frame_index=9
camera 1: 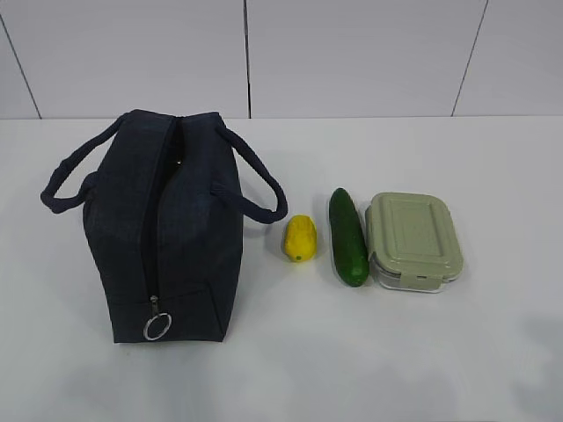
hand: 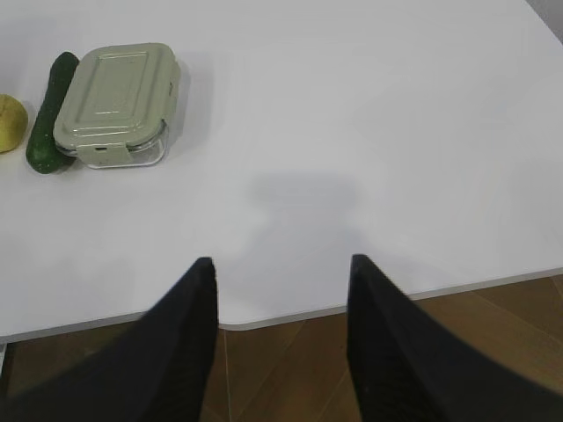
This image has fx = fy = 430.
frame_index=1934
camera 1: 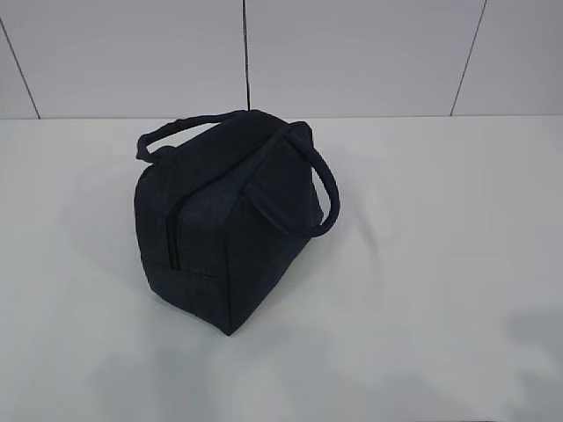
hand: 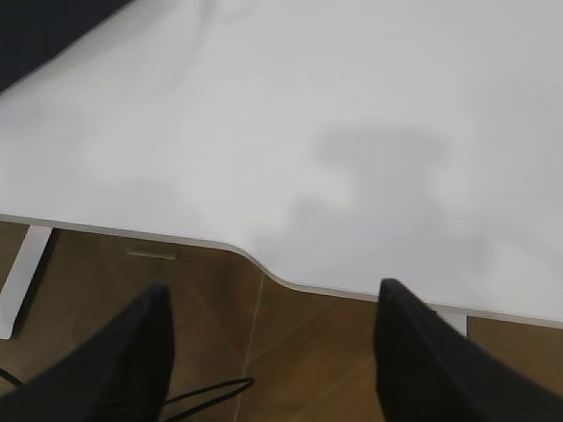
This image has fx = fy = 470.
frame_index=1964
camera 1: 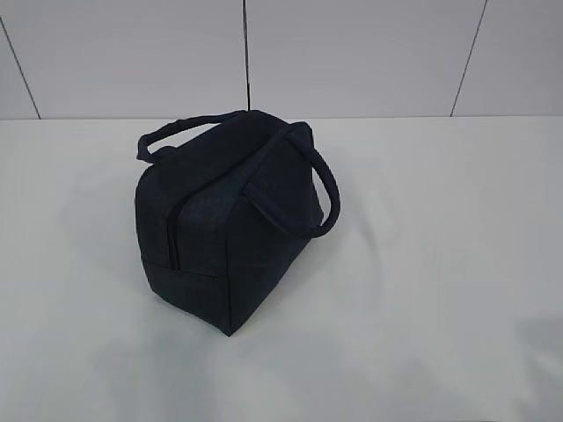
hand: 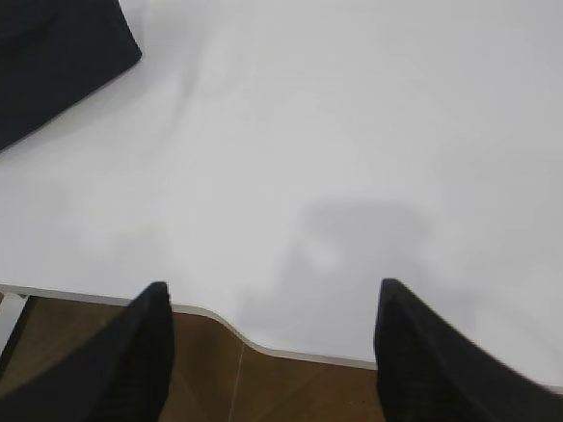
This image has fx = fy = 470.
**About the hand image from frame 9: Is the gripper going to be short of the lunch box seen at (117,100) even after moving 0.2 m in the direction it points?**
yep

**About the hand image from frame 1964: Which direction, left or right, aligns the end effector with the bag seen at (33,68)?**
left

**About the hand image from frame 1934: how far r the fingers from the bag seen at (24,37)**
roughly 0.425 m

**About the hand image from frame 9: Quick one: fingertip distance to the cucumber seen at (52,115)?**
roughly 0.402 m

